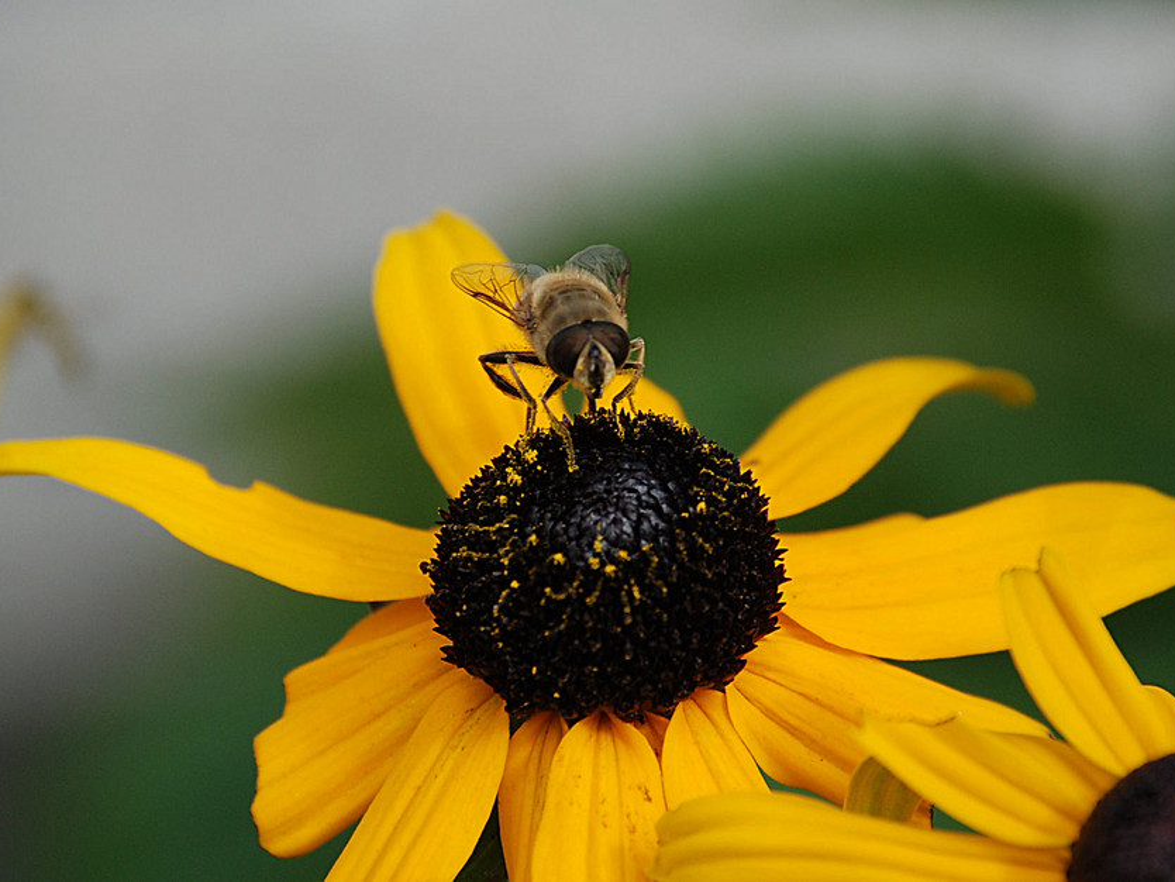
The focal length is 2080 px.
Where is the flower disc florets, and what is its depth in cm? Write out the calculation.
Pixel: (605, 569)
Endpoints: (427, 600), (774, 536)
Apparent span = √((774 - 427)² + (600 - 536)²) = 353 px
Physical span ≈ 1.6 cm
Distance from the camera = focal length × physical span / apparent span = 2080 × 1.6 / 353 = 9.4 cm
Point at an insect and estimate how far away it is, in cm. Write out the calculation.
Pixel: (561, 324)
Endpoints: (465, 264), (640, 374)
Apparent span = √((640 - 465)² + (374 - 264)²) = 207 px
Physical span ≈ 1.1 cm
Distance from the camera = focal length × physical span / apparent span = 2080 × 1.1 / 207 = 11.1 cm
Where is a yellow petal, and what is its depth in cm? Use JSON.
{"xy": [234, 519], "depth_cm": 10.4}
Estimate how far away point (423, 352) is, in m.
0.115
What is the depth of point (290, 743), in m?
0.097
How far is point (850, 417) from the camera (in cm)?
11.2
